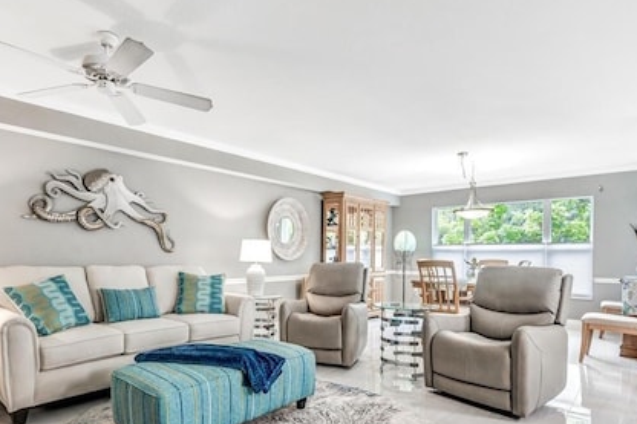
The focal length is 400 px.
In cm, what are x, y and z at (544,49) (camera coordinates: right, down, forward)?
(144, -103, 297)

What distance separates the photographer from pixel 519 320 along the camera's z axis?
329 cm

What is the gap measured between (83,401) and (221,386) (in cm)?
143

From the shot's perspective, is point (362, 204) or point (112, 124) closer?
point (112, 124)

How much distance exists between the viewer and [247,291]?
499cm

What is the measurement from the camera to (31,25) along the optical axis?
235 cm

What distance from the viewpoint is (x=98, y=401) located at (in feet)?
8.91

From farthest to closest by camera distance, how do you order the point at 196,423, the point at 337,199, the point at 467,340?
the point at 337,199, the point at 467,340, the point at 196,423

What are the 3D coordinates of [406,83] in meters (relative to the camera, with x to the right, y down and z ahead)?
(0.66, -0.98, 3.39)

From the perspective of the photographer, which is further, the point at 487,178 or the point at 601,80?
the point at 487,178

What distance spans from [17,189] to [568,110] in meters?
5.03

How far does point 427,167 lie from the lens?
6.41 m

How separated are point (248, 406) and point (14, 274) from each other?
2250 millimetres

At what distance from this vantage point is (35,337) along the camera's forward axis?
2.37m

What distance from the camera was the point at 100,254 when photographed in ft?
12.4

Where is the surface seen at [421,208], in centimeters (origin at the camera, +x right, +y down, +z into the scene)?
(196, 0, 826)

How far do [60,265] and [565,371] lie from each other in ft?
14.2

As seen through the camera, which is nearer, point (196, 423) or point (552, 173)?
point (196, 423)

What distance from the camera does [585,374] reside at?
3980mm

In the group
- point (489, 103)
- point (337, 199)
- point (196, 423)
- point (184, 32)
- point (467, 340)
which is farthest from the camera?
point (337, 199)

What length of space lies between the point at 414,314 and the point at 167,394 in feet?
8.35

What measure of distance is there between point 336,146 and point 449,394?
3.10 metres

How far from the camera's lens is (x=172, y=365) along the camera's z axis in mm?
2282
